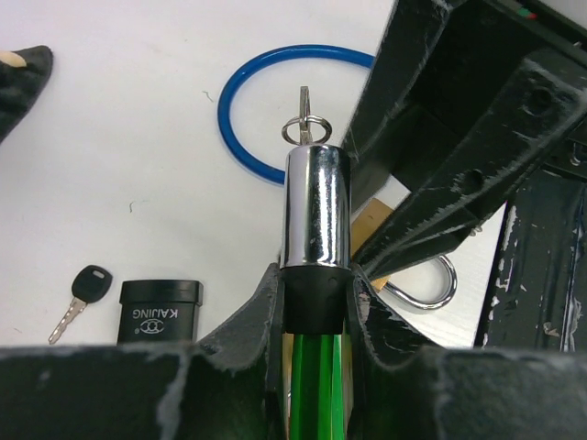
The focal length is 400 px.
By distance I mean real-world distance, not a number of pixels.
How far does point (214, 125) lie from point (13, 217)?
188 millimetres

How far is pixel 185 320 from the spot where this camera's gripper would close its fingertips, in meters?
0.173

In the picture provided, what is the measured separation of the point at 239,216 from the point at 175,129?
11.4cm

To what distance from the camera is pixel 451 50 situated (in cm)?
13.2

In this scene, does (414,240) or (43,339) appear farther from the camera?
(43,339)

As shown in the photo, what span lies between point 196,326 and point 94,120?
0.231 meters

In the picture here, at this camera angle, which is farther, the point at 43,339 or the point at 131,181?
the point at 131,181

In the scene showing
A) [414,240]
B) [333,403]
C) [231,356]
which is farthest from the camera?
[414,240]

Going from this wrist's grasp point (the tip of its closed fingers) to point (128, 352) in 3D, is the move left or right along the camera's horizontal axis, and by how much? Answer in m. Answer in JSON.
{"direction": "left", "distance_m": 0.024}

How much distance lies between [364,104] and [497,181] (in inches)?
2.21

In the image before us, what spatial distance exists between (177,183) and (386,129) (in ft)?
0.844

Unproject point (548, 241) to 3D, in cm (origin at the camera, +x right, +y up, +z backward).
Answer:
(22.6, -1.9, -33.3)

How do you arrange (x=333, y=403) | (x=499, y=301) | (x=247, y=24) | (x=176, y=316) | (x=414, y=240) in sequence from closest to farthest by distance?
(x=333, y=403) → (x=414, y=240) → (x=176, y=316) → (x=499, y=301) → (x=247, y=24)

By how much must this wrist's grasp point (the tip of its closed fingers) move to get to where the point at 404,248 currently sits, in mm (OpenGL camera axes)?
(37, 7, -15)

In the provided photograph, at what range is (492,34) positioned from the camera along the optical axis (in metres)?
0.121

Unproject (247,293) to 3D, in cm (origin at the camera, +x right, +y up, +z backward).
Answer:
(-3.6, -5.9, -32.0)

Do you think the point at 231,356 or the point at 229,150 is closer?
the point at 231,356

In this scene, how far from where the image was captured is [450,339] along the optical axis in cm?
30.2

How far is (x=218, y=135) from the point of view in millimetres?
386

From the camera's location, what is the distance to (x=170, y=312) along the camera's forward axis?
28.9cm

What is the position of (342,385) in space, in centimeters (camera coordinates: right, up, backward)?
(1.4, -4.6, -10.9)

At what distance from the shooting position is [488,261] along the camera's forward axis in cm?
32.8

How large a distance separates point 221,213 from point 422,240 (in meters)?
0.222

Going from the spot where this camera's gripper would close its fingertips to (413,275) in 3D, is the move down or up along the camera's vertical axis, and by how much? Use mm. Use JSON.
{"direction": "down", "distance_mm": 27}

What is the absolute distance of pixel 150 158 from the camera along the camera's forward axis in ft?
1.233

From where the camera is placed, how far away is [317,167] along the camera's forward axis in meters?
0.122

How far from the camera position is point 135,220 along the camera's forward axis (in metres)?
0.349
